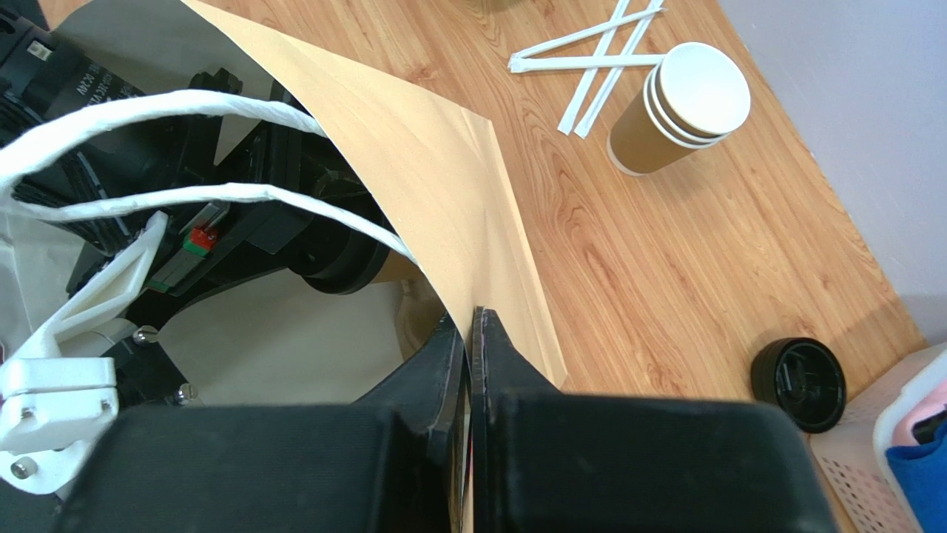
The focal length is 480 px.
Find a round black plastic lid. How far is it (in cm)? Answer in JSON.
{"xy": [797, 376], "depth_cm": 46.6}
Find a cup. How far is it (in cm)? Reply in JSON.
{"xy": [689, 108], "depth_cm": 39.7}
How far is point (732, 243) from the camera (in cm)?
51.9
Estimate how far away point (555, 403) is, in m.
0.034
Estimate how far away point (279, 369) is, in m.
0.379
